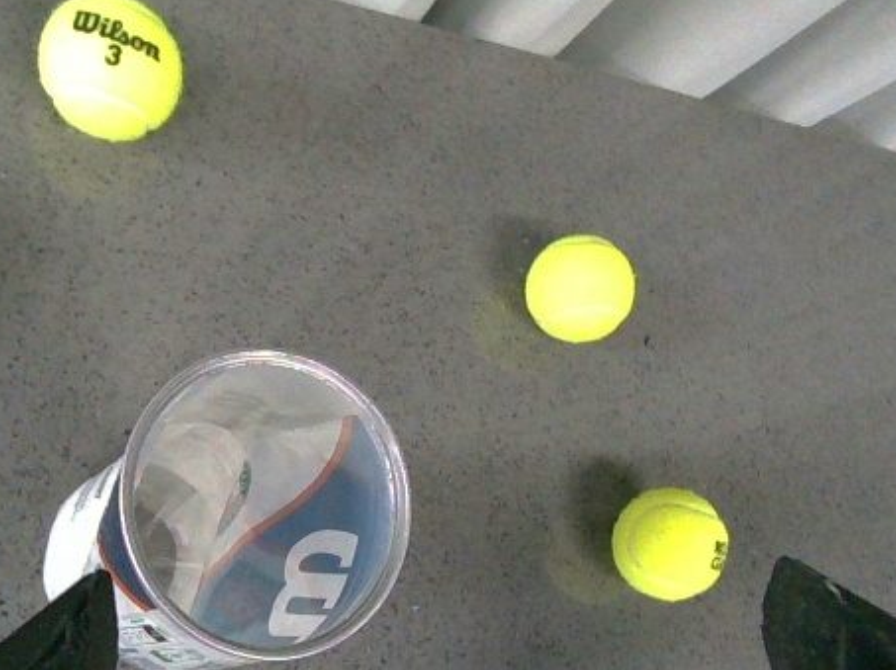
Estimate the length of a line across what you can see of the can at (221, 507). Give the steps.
Real span ≈ 7.1 cm
Endpoints: (133, 433), (361, 626)
Span in pixels = √((361 − 133)² + (626 − 433)²) = 299 px
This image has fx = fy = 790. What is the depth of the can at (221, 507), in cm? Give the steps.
Depth = focal length × real span / span in pixels = 790 × 7.1 / 299 = 18.8 cm
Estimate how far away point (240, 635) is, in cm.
18.9
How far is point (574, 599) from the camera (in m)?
0.480
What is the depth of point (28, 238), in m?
0.390
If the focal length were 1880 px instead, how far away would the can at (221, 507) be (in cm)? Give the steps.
Depth = focal length × real span / span in pixels = 1880 × 7.1 / 299 = 44.6 cm
